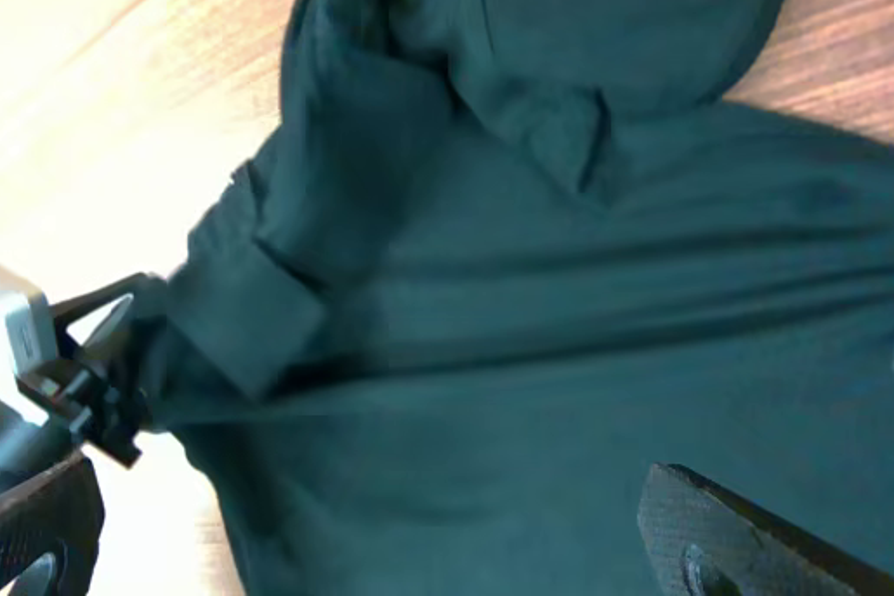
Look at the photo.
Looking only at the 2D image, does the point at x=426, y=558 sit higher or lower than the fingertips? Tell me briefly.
In the 2D image, the point at x=426, y=558 appears lower than the fingertips.
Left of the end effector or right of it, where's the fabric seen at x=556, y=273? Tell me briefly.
Right, that's it.
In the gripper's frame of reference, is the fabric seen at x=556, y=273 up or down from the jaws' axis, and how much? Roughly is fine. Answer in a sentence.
Shift 35 millimeters down.
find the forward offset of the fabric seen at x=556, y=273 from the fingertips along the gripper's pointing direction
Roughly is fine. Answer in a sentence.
That'd be 170 millimeters.
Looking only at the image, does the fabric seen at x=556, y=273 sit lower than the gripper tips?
No.
